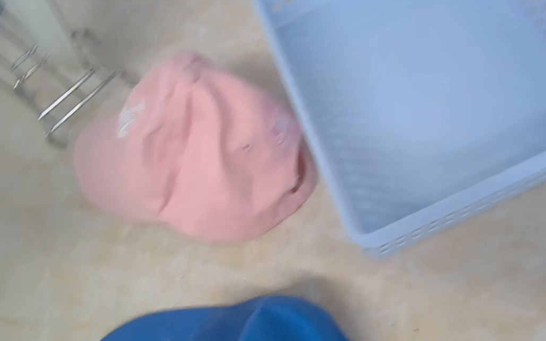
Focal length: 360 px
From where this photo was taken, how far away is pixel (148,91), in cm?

34.8 cm

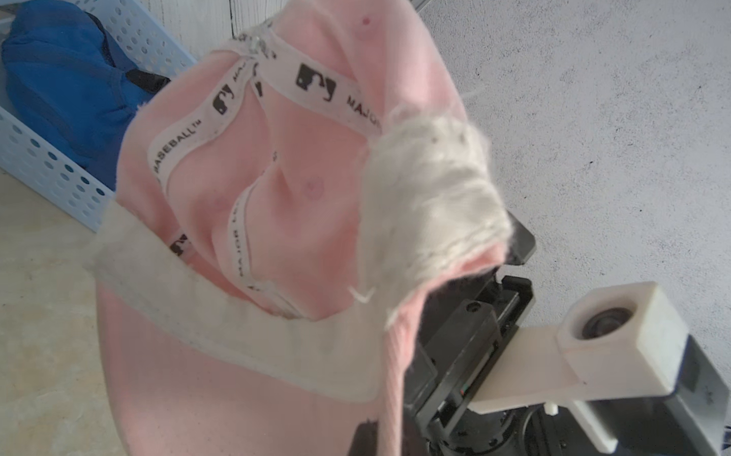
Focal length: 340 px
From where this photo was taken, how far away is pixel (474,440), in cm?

17.7 cm

